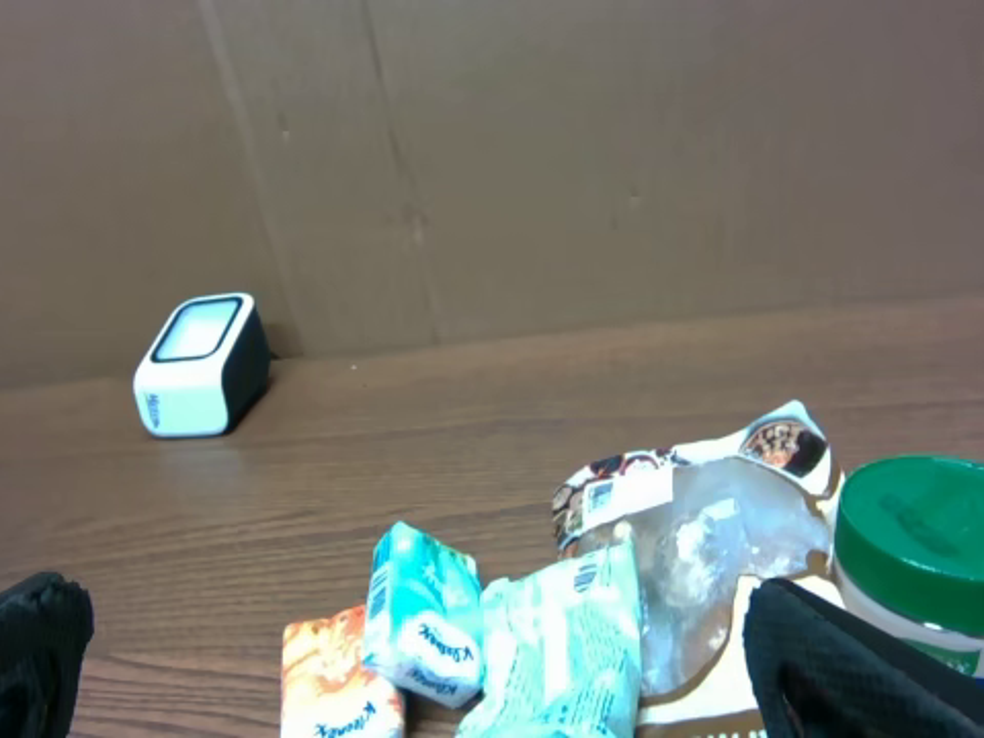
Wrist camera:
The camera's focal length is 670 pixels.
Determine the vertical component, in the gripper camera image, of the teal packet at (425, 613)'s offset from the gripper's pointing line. 14.8 cm down
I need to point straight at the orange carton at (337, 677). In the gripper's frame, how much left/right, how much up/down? 4.0 cm to the left and 16.9 cm down
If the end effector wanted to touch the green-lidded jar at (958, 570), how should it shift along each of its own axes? 16.4 cm to the right, 7.2 cm down and 9.0 cm forward
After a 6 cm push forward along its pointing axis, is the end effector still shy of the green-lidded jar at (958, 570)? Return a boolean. true
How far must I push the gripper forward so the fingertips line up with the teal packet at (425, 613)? 14.8 cm
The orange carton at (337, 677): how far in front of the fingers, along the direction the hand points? 13.2 cm
